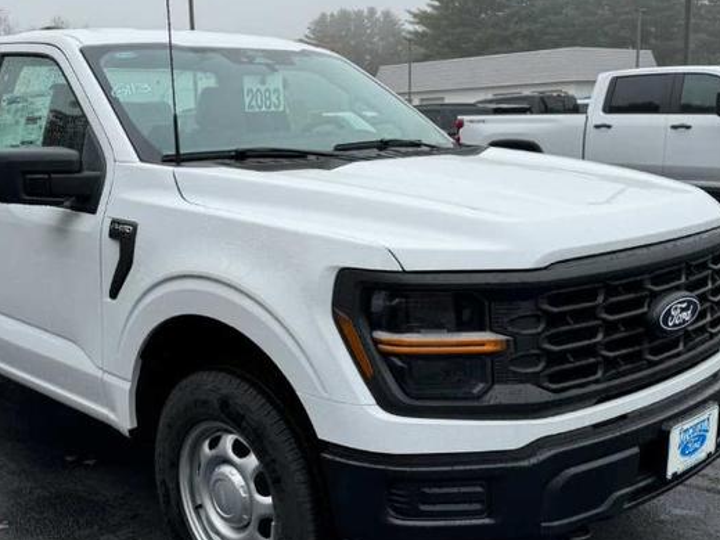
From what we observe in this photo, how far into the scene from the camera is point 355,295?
2.67 m

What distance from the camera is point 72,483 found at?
443 centimetres

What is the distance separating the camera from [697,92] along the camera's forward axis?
478 inches

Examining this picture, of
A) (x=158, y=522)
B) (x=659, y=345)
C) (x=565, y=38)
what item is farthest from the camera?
(x=565, y=38)

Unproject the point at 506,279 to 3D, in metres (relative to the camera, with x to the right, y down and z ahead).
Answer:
(0.38, 0.02, 2.64)

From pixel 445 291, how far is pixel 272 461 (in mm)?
760

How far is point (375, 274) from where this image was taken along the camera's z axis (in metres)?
2.63

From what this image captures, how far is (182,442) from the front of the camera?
330 cm

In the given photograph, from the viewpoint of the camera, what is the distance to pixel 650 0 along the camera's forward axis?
79.1 m

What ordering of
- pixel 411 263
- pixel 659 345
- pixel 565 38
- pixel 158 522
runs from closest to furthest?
pixel 411 263, pixel 659 345, pixel 158 522, pixel 565 38

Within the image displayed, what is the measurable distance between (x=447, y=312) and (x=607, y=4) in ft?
273

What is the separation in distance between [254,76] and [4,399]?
9.11ft

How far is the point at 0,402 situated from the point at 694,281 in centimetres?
407

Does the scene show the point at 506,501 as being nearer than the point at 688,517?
Yes

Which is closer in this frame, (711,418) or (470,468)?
(470,468)

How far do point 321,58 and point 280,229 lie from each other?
2.13 m

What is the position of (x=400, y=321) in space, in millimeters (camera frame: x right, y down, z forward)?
(109, 141, 2677)

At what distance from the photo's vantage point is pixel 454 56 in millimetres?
78490

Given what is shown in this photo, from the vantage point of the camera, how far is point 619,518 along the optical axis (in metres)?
4.14

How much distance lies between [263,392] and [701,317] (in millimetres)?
1503

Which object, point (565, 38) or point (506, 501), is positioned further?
point (565, 38)

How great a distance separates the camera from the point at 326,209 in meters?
2.94

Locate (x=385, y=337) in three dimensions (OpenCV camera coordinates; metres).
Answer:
(0.07, 0.18, 2.65)
